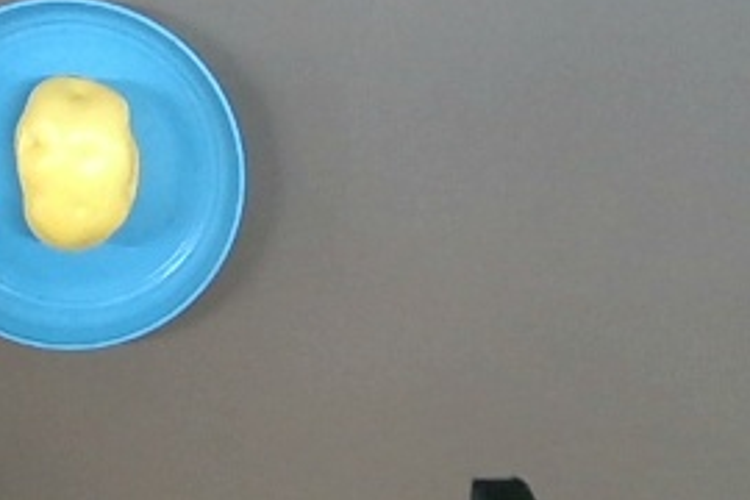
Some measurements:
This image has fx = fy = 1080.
End to end, the potato spans about 9.2 cm.
In the real scene, the plate at (195, 187) and the potato at (79, 165) are separated by 7.7 cm, point to point.
The potato measures 6.3 cm across.
